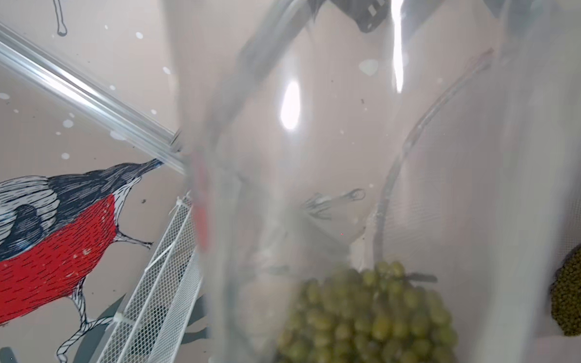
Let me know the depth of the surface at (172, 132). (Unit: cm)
66.7
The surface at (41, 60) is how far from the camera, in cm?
59.3
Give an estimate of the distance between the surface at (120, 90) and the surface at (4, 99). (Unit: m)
0.146
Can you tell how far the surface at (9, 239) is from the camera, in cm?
46.9
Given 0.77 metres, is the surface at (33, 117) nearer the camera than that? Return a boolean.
true
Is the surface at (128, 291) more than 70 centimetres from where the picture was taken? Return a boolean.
false
